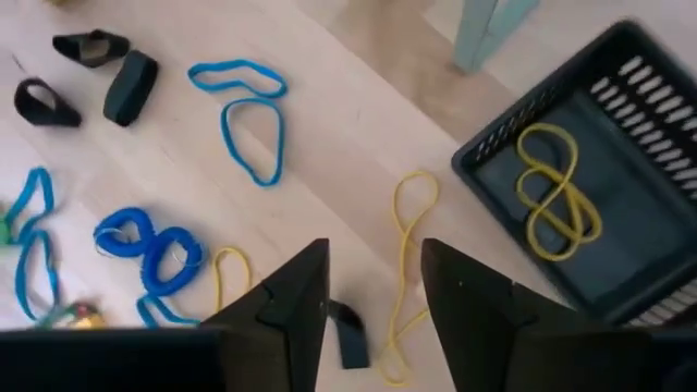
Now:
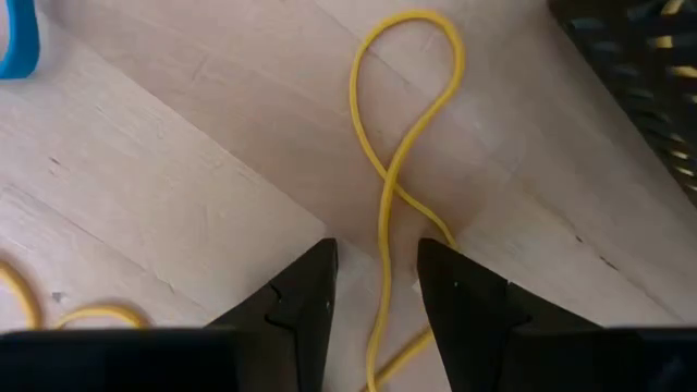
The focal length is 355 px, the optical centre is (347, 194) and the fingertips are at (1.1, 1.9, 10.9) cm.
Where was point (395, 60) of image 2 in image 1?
[411, 189]
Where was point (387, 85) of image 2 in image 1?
[407, 198]
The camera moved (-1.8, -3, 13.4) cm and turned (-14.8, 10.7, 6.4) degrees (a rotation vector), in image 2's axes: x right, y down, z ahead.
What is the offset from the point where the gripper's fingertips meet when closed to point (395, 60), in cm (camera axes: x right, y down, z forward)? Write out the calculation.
Same point in image 1: (411, 189)
Lens distortion: small
Without the rotation = (411, 189) rotated by (14.8, -10.7, -6.4) degrees = (339, 92)
Shift in x = 339 - 395 = -56 px
Pixels from centre = 339 - 347 = -8 px
Depth = (focal length * move right - pixels from centre * move ahead) / shift = (355 * (-1.8) - (-8) * 13.4) / (-56) = (-639 - (-107.2)) / (-56) = -531.8 / (-56) = 9.5 cm
Right of the camera = (x - centre x) * depth / focal length = (395 - 347) * 9.5 / 355 = 1.3 cm
Down from the camera = (y - centre y) * depth / focal length = (60 - 194) * 9.5 / 355 = -3.6 cm
Offset = (right, down, depth) - fingertips = (1.3, -3.6, 9.5) - (1.1, 1.9, 10.9) = (0.2, -5.5, -1.4) cm
Is that point where the fingertips would close? no
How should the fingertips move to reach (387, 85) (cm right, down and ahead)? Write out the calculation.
Same point in image 1: (407, 198)
Lens distortion: small
Without the rotation = (407, 198) rotated by (14.8, -10.7, -6.4) degrees = (336, 102)
Shift in x = 336 - 387 = -51 px
Pixels from centre = 336 - 347 = -11 px
Depth = (focal length * move right - pixels from centre * move ahead) / shift = (355 * (-1.8) - (-11) * 13.4) / (-51) = (-639 - (-147.4)) / (-51) = -491.6 / (-51) = 9.6 cm
Right of the camera = (x - centre x) * depth / focal length = (387 - 347) * 9.6 / 355 = 1.1 cm
Down from the camera = (y - centre y) * depth / focal length = (85 - 194) * 9.6 / 355 = -2.9 cm
Offset = (right, down, depth) - fingertips = (1.1, -2.9, 9.6) - (1.1, 1.9, 10.9) = (0.0, -4.8, -1.3) cm
Is that point where the fingertips would close? no
